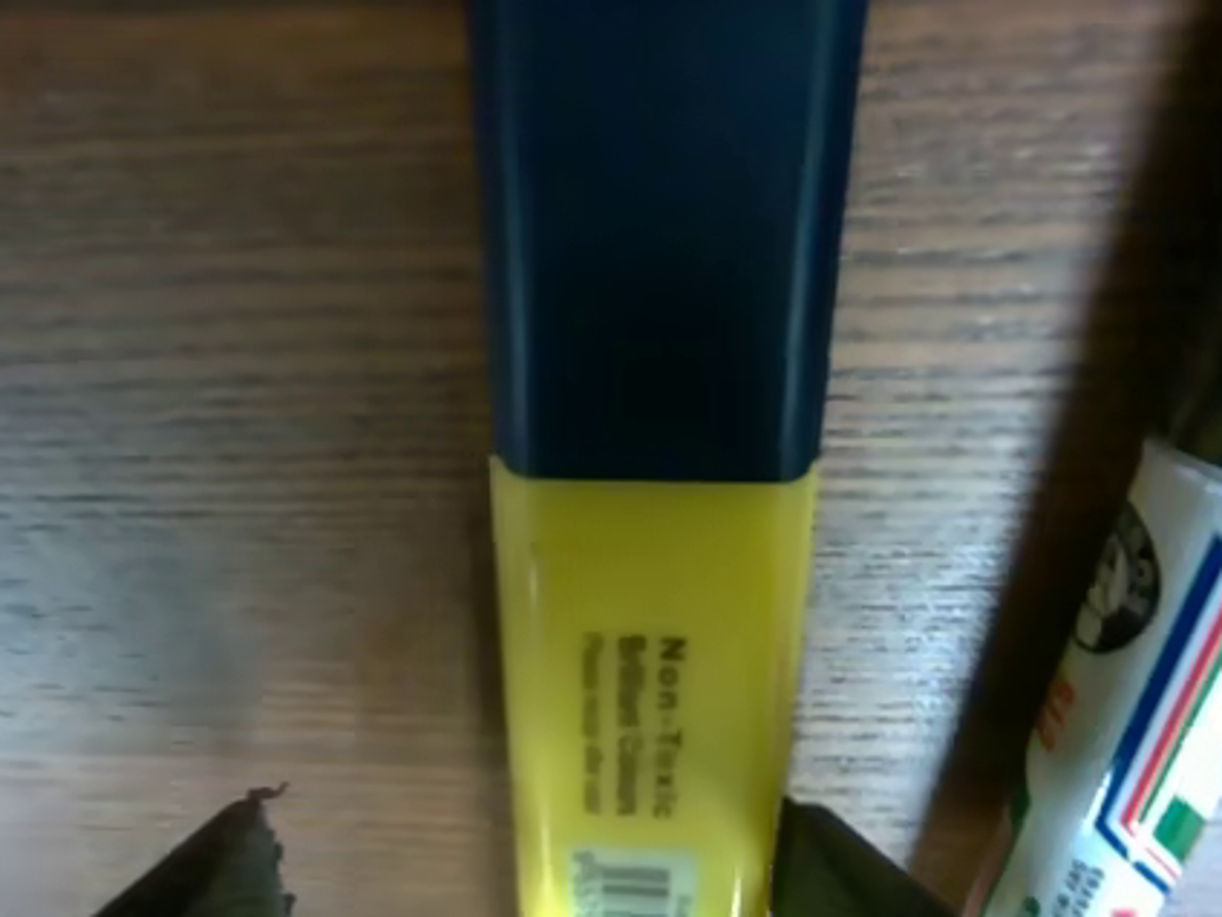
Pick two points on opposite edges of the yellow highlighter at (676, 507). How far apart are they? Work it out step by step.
Real size ≈ 2.4 cm
Endpoints: (494, 507), (811, 507)
Size in pixels = 811 - 494 = 317 px
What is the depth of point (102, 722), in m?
0.108
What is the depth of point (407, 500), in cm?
9.1
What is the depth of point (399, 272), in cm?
8.1
